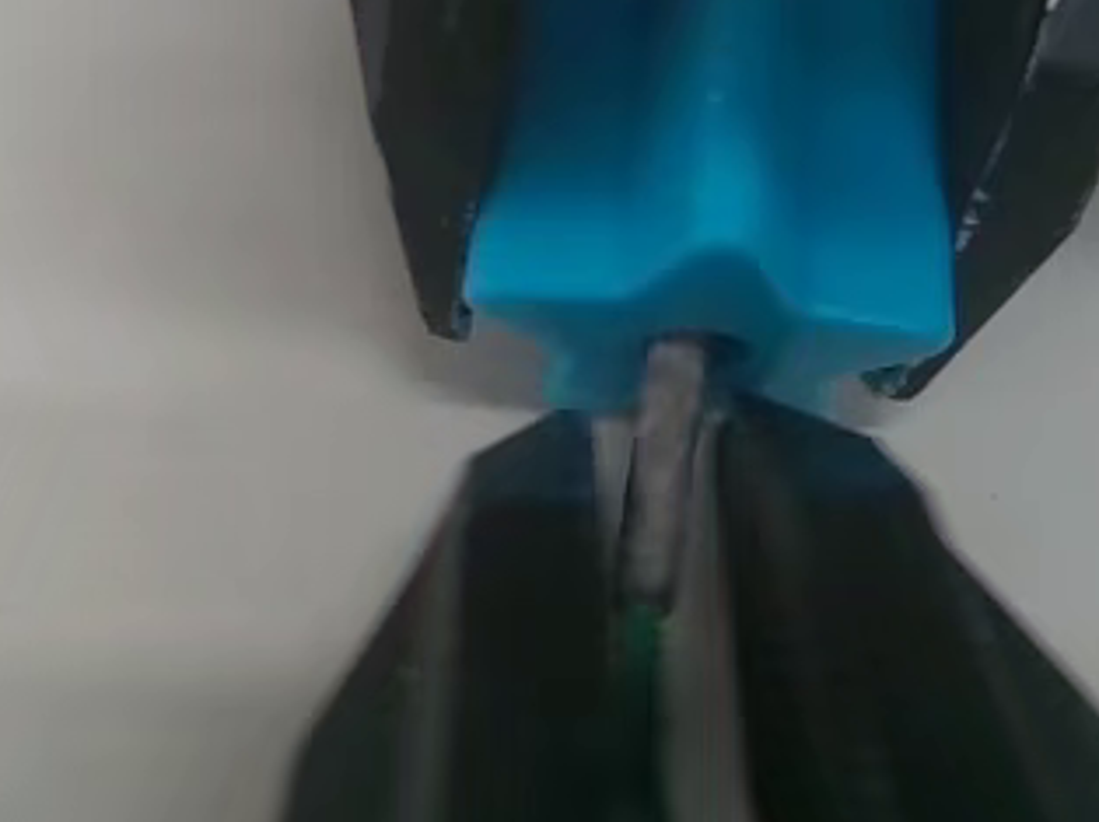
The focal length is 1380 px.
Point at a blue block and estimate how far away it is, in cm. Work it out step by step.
Pixel: (719, 169)
Opposite edges: (506, 142), (937, 135)
Span in pixels = √((937 - 506)² + (142 - 135)²) = 431 px
Physical span ≈ 2.8 cm
Depth = focal length · physical span / span in pixels = 1380 · 2.8 / 431 = 9.0 cm
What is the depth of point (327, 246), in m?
0.109
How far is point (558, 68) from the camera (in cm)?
9.3
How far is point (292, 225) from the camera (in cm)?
11.0
